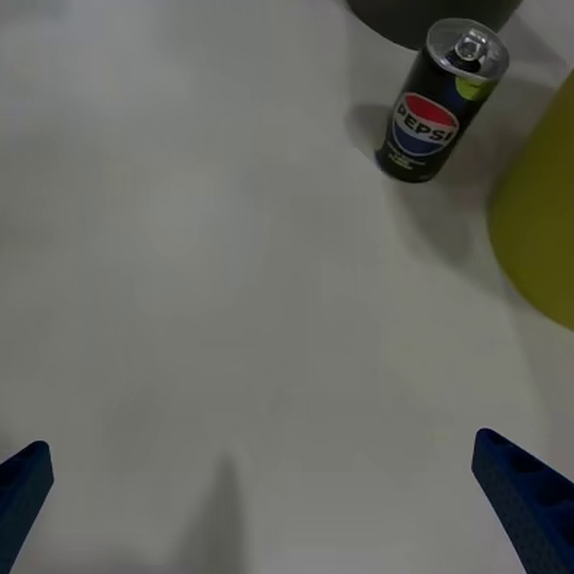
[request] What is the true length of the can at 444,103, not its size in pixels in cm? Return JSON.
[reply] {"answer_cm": 11.2}
